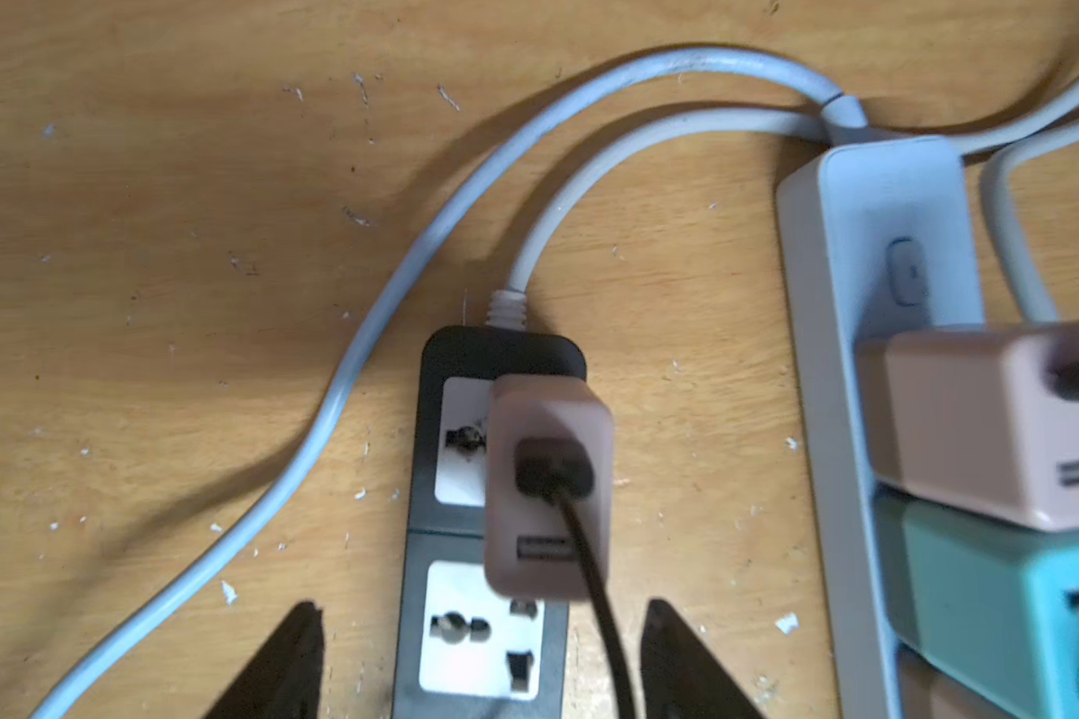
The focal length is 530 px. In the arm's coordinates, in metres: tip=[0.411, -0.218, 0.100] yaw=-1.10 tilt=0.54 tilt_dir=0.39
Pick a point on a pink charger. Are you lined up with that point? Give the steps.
Pink charger: at (547, 576)
Spot straight below the gripper: (461, 531)
Offset right in the picture ≈ 0.017 m
Offset up in the picture ≈ 0.004 m
Picture right, in the arm's axes = (cos(yaw), sin(yaw)) = (cos(-1.10), sin(-1.10)) = (0.454, -0.891)
Picture up, in the arm's axes = (-sin(yaw), cos(yaw)) = (0.891, 0.454)
Move = offset right × picture right + offset up × picture up = 0.017 × (0.454, -0.891) + 0.004 × (0.891, 0.454) = (0.011, -0.013) m
Goal = tip + move = (0.411, -0.218) + (0.011, -0.013) = (0.422, -0.231) m
Distance to move = √(0.011² + (-0.013)²) = 0.017 m
Lined up (within 0.02 m)? 0.017 < 0.02, so yes
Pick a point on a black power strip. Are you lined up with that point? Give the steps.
Black power strip: at (480, 713)
Spot straight below the gripper: (461, 531)
Offset right in the picture ≈ 0.005 m
Offset up in the picture ≈ -0.047 m
Picture right, in the arm's axes = (cos(yaw), sin(yaw)) = (cos(-1.10), sin(-1.10)) = (0.454, -0.891)
Picture up, in the arm's axes = (-sin(yaw), cos(yaw)) = (0.891, 0.454)
Move = offset right × picture right + offset up × picture up = 0.005 × (0.454, -0.891) + (-0.047) × (0.891, 0.454) = (-0.040, -0.026) m
Goal = tip + move = (0.411, -0.218) + (-0.040, -0.026) = (0.371, -0.244) m
Distance to move = √((-0.040)² + (-0.026)²) = 0.048 m
Lined up (within 0.02 m)? 0.048 ≥ 0.02, so no
